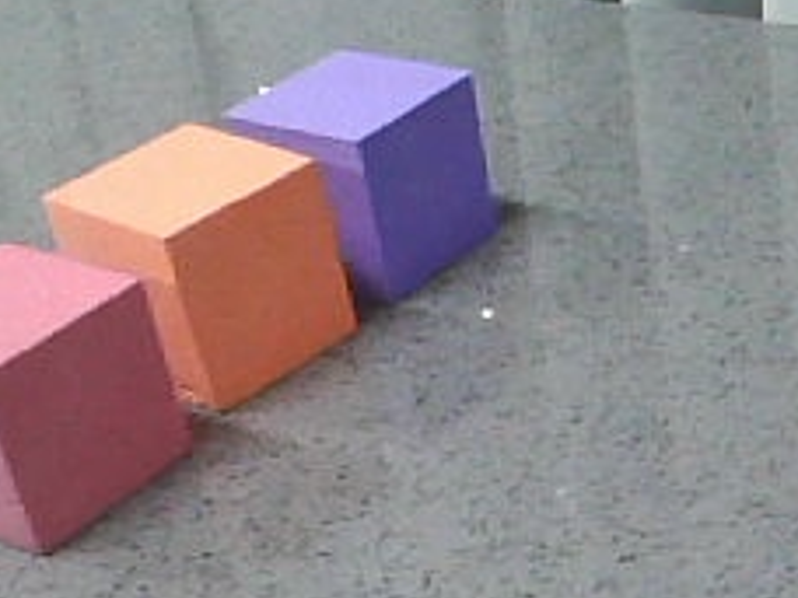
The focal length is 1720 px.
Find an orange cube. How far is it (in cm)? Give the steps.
Pixel: (215, 218)
Edges: (154, 141), (279, 375)
Size in pixels = √((279 - 154)² + (375 - 141)²) = 265 px
Actual size ≈ 8.4 cm
Depth = focal length × actual size / size in pixels = 1720 × 8.4 / 265 = 54.5 cm
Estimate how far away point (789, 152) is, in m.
0.646
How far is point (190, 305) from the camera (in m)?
0.512
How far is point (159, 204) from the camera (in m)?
0.517
